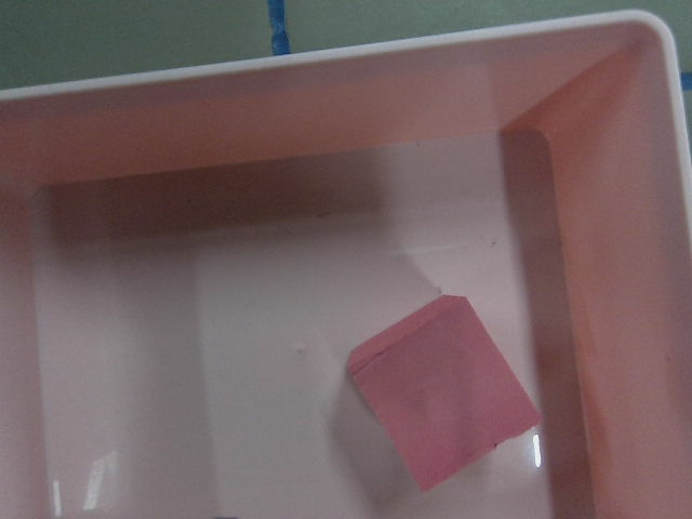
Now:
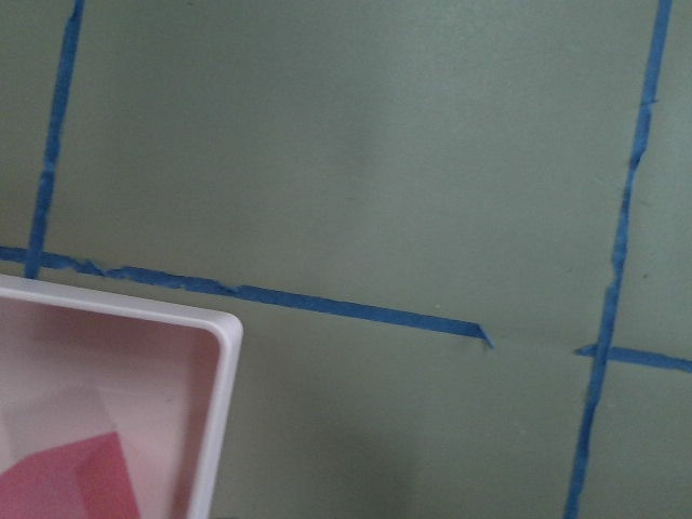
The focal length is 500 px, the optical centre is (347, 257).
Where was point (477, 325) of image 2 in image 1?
out of view
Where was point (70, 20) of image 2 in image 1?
out of view
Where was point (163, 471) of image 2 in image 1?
[513, 330]
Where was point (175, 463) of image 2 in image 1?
[524, 316]
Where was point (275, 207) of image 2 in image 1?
out of view
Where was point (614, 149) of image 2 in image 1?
out of view
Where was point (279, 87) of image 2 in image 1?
out of view
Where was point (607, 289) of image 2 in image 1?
out of view
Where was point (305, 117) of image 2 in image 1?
out of view
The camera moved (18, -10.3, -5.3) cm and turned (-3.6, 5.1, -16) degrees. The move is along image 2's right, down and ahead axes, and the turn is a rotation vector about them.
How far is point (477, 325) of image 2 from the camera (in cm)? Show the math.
In image 1: out of view, so can't triangulate
Depth by eye: about 34.9 cm
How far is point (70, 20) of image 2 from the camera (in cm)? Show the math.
In image 1: out of view, so can't triangulate
Depth by eye: about 33.6 cm
